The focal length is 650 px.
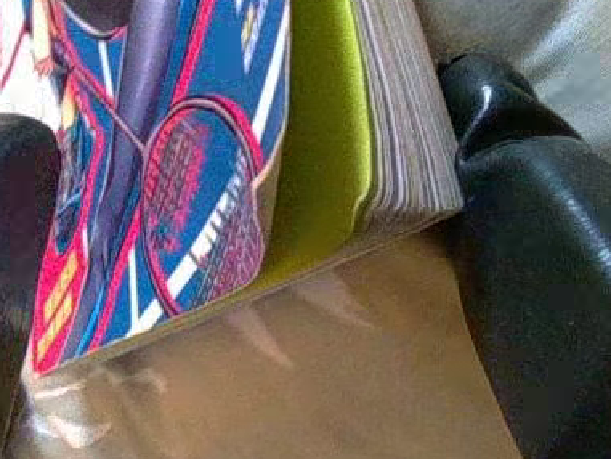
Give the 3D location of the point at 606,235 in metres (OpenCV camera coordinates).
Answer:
(0.029, 0.001, 0.065)

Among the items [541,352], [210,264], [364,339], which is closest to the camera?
[541,352]

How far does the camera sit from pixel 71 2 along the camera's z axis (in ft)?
0.458

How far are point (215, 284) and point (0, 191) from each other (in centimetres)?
3.5

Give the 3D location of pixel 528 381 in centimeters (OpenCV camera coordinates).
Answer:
(2.5, 1.7, 7.5)

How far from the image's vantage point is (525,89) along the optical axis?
0.274ft

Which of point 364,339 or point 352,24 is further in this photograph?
point 364,339

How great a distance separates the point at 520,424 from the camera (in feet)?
0.253

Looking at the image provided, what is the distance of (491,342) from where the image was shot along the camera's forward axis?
8.2 cm

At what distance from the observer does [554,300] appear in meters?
0.069

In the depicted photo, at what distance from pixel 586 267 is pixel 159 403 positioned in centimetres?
12.2

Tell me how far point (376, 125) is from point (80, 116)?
0.087 m

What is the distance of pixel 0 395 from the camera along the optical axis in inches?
2.75

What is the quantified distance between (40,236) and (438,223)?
0.178 feet

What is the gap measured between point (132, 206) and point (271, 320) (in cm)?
3.7

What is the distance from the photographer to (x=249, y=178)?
0.268 feet

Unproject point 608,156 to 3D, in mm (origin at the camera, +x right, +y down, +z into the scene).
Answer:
(41, -10, 91)

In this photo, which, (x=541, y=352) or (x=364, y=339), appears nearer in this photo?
(x=541, y=352)

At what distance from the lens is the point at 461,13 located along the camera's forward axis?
0.097 metres

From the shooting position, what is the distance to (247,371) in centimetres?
13.9

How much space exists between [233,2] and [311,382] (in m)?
0.075

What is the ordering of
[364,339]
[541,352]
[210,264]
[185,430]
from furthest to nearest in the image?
[185,430] → [364,339] → [210,264] → [541,352]

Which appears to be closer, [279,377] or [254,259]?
[254,259]
